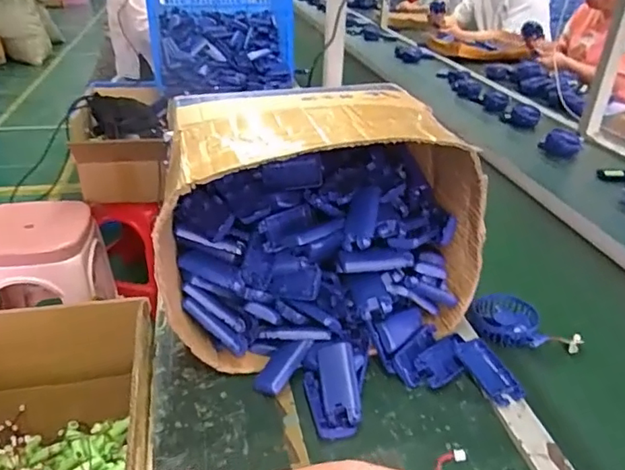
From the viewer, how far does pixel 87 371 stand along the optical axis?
77.4 centimetres

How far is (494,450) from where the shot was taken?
586 mm

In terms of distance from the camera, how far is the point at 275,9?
1.97 m

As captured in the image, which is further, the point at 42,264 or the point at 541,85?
the point at 541,85

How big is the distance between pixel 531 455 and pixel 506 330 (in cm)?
20.3

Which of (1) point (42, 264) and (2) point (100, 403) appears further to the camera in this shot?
(1) point (42, 264)

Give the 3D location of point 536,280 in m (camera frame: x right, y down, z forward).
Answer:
(0.387, 0.079, 0.930)

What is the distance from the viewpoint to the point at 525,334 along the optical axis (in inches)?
29.17

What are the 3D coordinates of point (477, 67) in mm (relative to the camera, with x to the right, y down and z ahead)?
(674, -686, 2199)

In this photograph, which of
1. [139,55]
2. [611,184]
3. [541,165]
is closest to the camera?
[611,184]

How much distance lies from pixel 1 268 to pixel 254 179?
0.93 meters

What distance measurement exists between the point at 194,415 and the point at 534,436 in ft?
1.27

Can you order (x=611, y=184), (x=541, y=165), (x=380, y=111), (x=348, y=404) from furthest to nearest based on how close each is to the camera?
1. (x=541, y=165)
2. (x=611, y=184)
3. (x=380, y=111)
4. (x=348, y=404)

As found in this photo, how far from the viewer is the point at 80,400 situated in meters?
0.80

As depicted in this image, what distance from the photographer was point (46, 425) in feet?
2.62

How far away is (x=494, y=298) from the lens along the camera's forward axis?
79.5 cm

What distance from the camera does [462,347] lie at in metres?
0.70

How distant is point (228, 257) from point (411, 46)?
2.11m

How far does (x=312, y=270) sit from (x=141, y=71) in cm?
209.5

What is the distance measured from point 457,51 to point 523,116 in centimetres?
99.3

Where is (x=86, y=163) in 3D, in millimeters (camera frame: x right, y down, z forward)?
(-654, -207, 1562)

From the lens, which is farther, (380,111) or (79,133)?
(79,133)

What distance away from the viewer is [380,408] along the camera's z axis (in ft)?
2.08
